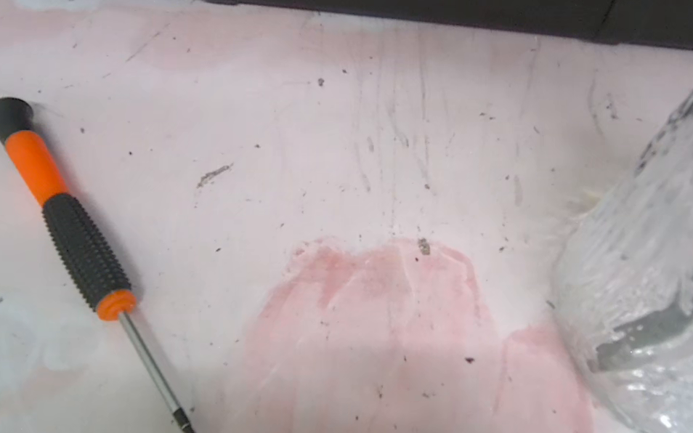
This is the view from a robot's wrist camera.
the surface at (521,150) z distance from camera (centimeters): 19
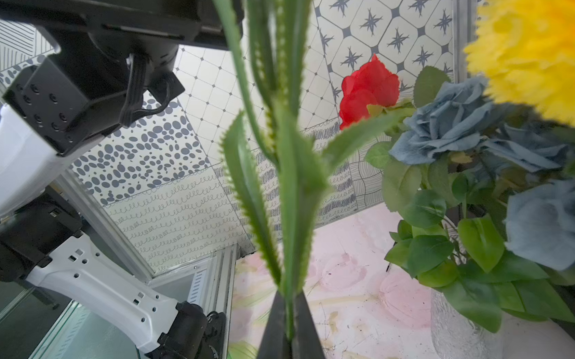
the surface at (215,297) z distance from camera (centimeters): 59
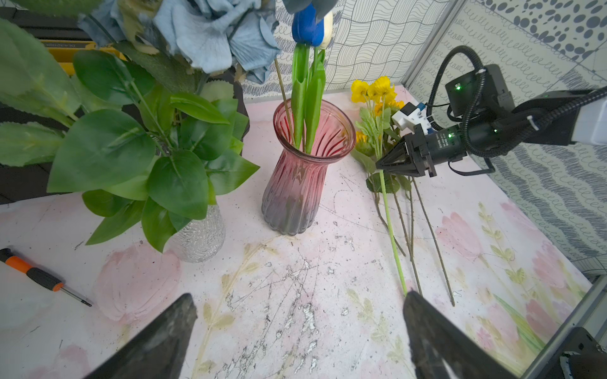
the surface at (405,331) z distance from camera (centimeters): 35
